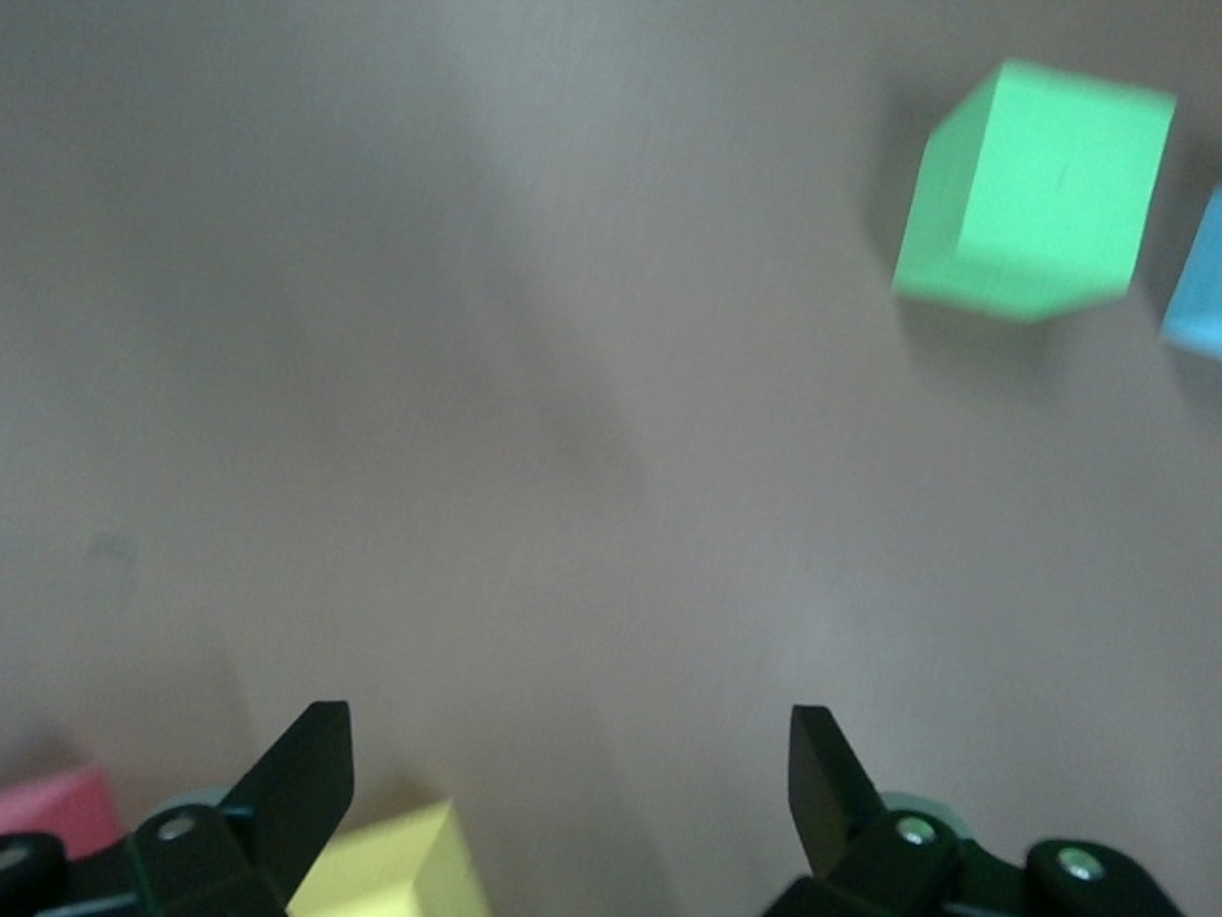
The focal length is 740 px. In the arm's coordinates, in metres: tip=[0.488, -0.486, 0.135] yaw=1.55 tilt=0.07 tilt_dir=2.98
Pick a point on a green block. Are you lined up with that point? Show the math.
Green block: at (1037, 176)
Spot straight below the gripper: (589, 610)
Offset right in the picture: about 0.154 m
Offset up in the picture: about 0.155 m
Picture right, in the arm's axes = (cos(yaw), sin(yaw)) = (cos(1.55), sin(1.55)) = (0.021, 1.000)
Picture up, in the arm's axes = (-sin(yaw), cos(yaw)) = (-1.000, 0.021)
Move = offset right * picture right + offset up * picture up = 0.154 * (0.021, 1.000) + 0.155 * (-1.000, 0.021) = (-0.152, 0.157) m
Target = tip + move = (0.488, -0.486) + (-0.152, 0.157) = (0.336, -0.329) m
Length of the move = sqrt((-0.152)^2 + 0.157^2) = 0.219 m
Lined up (within 0.02 m)? 0.219 >= 0.02, so no
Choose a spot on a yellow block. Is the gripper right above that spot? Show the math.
Yellow block: at (401, 868)
Spot straight below the gripper: (589, 610)
Offset right in the picture: about -0.069 m
Offset up in the picture: about -0.084 m
Picture right, in the arm's axes = (cos(yaw), sin(yaw)) = (cos(1.55), sin(1.55)) = (0.021, 1.000)
Picture up, in the arm's axes = (-sin(yaw), cos(yaw)) = (-1.000, 0.021)
Move = offset right * picture right + offset up * picture up = -0.069 * (0.021, 1.000) + (-0.084) * (-1.000, 0.021) = (0.083, -0.071) m
Target = tip + move = (0.488, -0.486) + (0.083, -0.071) = (0.571, -0.557) m
Length of the move = sqrt(0.083^2 + (-0.071)^2) = 0.109 m
Lined up (within 0.02 m)? 0.109 >= 0.02, so no
